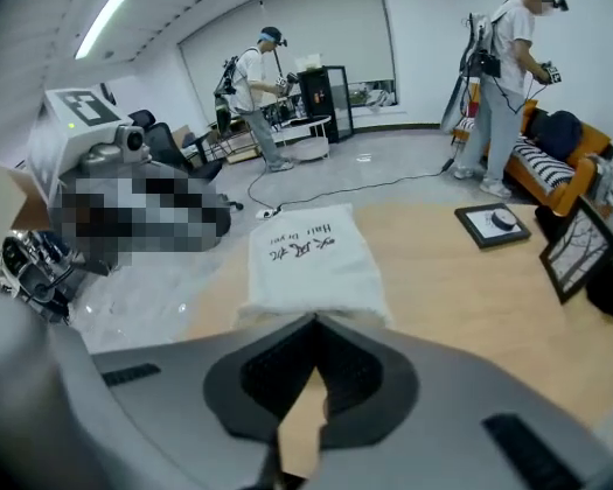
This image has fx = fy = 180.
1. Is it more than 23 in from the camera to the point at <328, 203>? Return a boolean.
True
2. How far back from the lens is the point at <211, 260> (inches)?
44.4
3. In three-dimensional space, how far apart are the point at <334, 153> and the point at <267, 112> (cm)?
153.1
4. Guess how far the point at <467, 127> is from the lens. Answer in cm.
101.3
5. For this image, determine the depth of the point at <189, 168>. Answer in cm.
134.4
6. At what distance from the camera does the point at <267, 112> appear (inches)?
94.0
